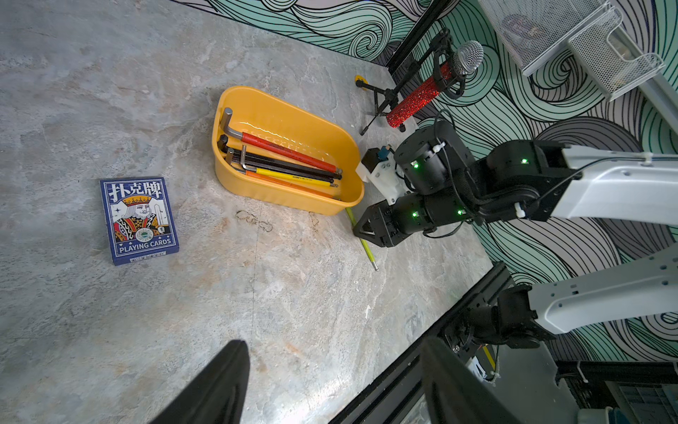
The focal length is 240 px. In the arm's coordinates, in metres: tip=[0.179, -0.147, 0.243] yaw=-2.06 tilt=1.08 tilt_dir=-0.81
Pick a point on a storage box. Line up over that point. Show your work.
Storage box: pixel (278, 200)
Going straight down, the gripper lands at: (230, 356)
Gap right in the picture: about 0.028 m
Gap up in the picture: about 0.202 m
Picture right, in the arm's axes = (cos(yaw), sin(yaw)) = (cos(-2.06), sin(-2.06)) = (-0.470, -0.883)
Picture up, in the arm's axes = (-sin(yaw), cos(yaw)) = (0.883, -0.470)
Move = gap right * picture right + gap up * picture up = 0.028 * (-0.470, -0.883) + 0.202 * (0.883, -0.470) = (0.165, -0.120) m
Goal = tip + move = (0.179, -0.147) + (0.165, -0.120) = (0.344, -0.267) m
Distance to move = sqrt(0.165^2 + (-0.120)^2) = 0.204 m
Lined up before the move (within 0.02 m)? 0.204 >= 0.02, so no
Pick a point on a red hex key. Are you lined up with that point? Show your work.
Red hex key: pixel (286, 150)
Going straight down, the gripper lands at: (230, 356)
Gap right in the picture: about 0.029 m
Gap up in the picture: about 0.299 m
Picture right, in the arm's axes = (cos(yaw), sin(yaw)) = (cos(-2.06), sin(-2.06)) = (-0.470, -0.883)
Picture up, in the arm's axes = (-sin(yaw), cos(yaw)) = (0.883, -0.470)
Move = gap right * picture right + gap up * picture up = 0.029 * (-0.470, -0.883) + 0.299 * (0.883, -0.470) = (0.250, -0.166) m
Goal = tip + move = (0.179, -0.147) + (0.250, -0.166) = (0.429, -0.313) m
Distance to move = sqrt(0.250^2 + (-0.166)^2) = 0.300 m
Lined up (within 0.02 m)? 0.300 >= 0.02, so no
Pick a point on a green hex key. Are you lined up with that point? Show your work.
Green hex key: pixel (364, 244)
Going straight down, the gripper lands at: (230, 356)
Gap right in the picture: about 0.201 m
Gap up in the picture: about 0.172 m
Picture right, in the arm's axes = (cos(yaw), sin(yaw)) = (cos(-2.06), sin(-2.06)) = (-0.470, -0.883)
Picture up, in the arm's axes = (-sin(yaw), cos(yaw)) = (0.883, -0.470)
Move = gap right * picture right + gap up * picture up = 0.201 * (-0.470, -0.883) + 0.172 * (0.883, -0.470) = (0.057, -0.258) m
Goal = tip + move = (0.179, -0.147) + (0.057, -0.258) = (0.236, -0.405) m
Distance to move = sqrt(0.057^2 + (-0.258)^2) = 0.264 m
Lined up (within 0.02 m)? 0.264 >= 0.02, so no
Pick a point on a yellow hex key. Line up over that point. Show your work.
Yellow hex key: pixel (293, 177)
Going straight down, the gripper lands at: (230, 356)
Gap right in the picture: about 0.054 m
Gap up in the picture: about 0.264 m
Picture right, in the arm's axes = (cos(yaw), sin(yaw)) = (cos(-2.06), sin(-2.06)) = (-0.470, -0.883)
Picture up, in the arm's axes = (-sin(yaw), cos(yaw)) = (0.883, -0.470)
Move = gap right * picture right + gap up * picture up = 0.054 * (-0.470, -0.883) + 0.264 * (0.883, -0.470) = (0.208, -0.172) m
Goal = tip + move = (0.179, -0.147) + (0.208, -0.172) = (0.387, -0.319) m
Distance to move = sqrt(0.208^2 + (-0.172)^2) = 0.270 m
Lined up before the move (within 0.02 m)? 0.270 >= 0.02, so no
